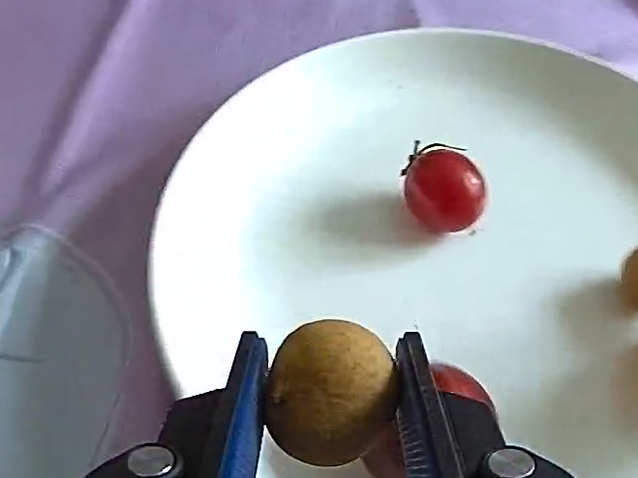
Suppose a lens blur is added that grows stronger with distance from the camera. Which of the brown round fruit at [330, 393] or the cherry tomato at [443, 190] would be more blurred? The cherry tomato
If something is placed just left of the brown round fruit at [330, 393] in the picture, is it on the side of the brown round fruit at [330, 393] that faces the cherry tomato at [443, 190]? No
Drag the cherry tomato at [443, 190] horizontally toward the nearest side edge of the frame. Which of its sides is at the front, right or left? Right
